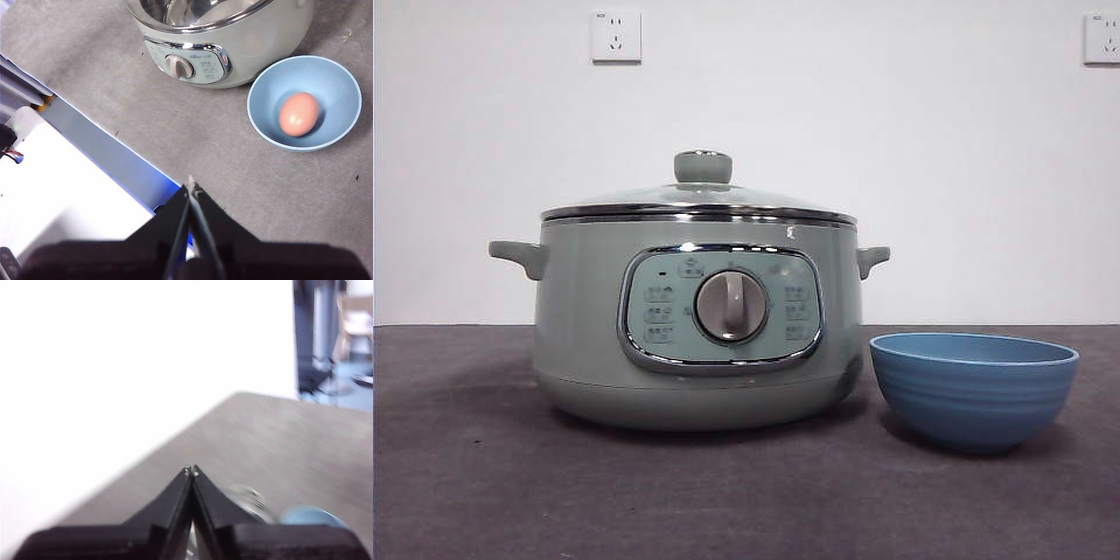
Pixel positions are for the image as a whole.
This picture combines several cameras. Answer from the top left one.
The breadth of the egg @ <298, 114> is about 4.2 cm.
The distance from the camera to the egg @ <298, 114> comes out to 31.5 cm.
